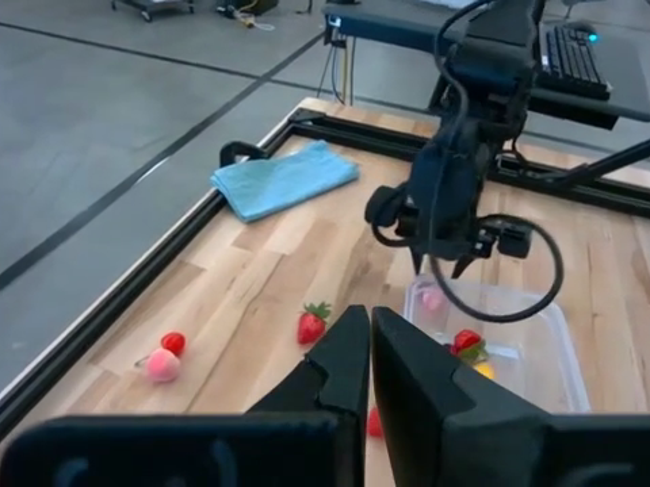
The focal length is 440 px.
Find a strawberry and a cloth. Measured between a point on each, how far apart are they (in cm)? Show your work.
Strawberry: pixel (313, 319), depth: about 45.8 cm
Cloth: pixel (264, 184), depth: about 65.4 cm
Gap across the image: about 18.7 cm
Depth gap = 65.4 - 45.8 = 19.6 cm
Distance = sqrt(gap across the image^2 + depth gap^2) = sqrt(18.7^2 + 19.6^2) = 27.1 cm
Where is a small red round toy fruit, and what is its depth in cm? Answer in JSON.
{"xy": [174, 338], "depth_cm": 42.3}
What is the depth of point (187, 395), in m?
0.396
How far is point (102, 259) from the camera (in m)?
1.699
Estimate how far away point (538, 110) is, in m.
0.799
